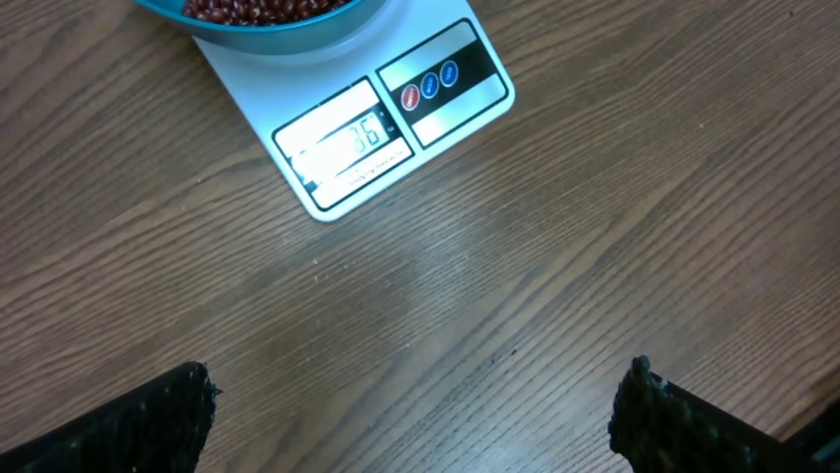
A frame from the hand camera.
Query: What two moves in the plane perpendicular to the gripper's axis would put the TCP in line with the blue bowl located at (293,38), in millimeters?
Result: It's 60 millimeters left and 68 millimeters up.
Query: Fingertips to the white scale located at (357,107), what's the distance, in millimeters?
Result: Distance is 201 millimeters.
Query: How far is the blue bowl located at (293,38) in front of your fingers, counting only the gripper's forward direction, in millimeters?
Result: Approximately 151 millimeters.
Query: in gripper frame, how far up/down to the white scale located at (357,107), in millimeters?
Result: Move the gripper 30 millimeters up.
